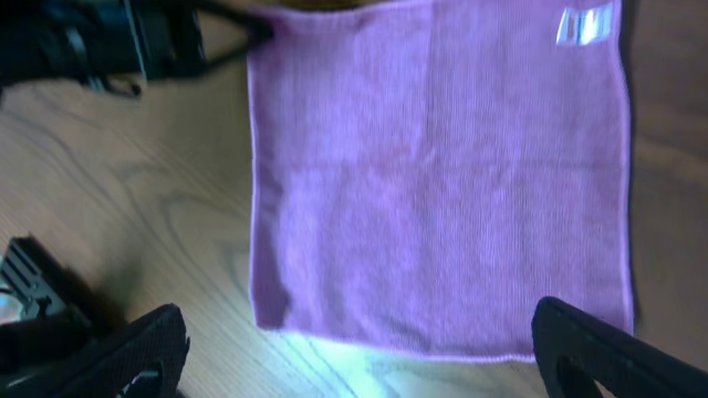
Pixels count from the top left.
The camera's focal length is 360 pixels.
How deep is the white tag at (x=586, y=23) relative to the fingertips, in the gripper's pointing direction (inches)? Answer in JSON. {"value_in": 8.7}
To center the white tag at (x=586, y=23) on the gripper's axis, what sideways and vertical motion is required (inches)? Answer in JSON. Positive means right and up. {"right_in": 6.8, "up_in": 3.1}
Fingertips: closer than 16 inches to the purple cloth at (x=440, y=125)? Answer in JSON. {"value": true}
